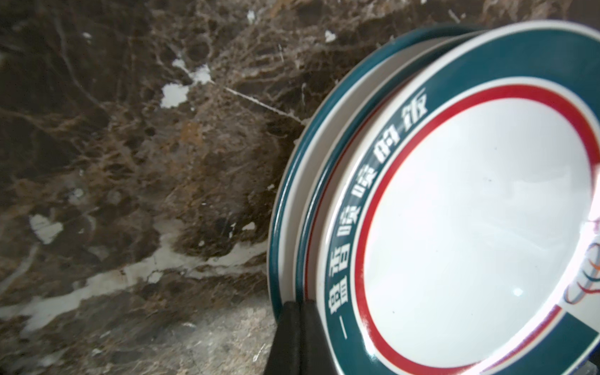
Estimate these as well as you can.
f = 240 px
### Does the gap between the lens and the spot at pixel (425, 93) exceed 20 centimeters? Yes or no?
No

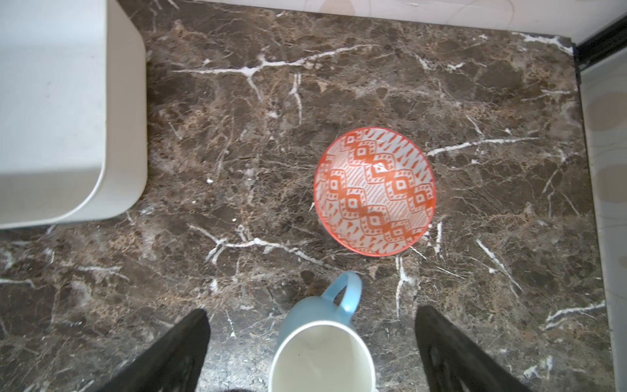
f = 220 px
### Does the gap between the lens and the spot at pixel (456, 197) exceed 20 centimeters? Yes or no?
Yes

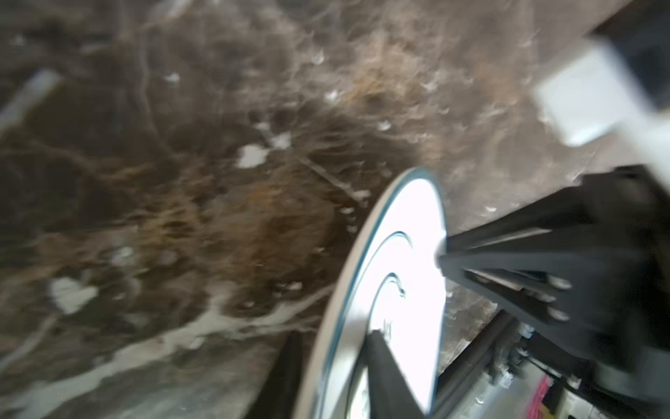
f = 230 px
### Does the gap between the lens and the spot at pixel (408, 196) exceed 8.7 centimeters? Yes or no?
Yes

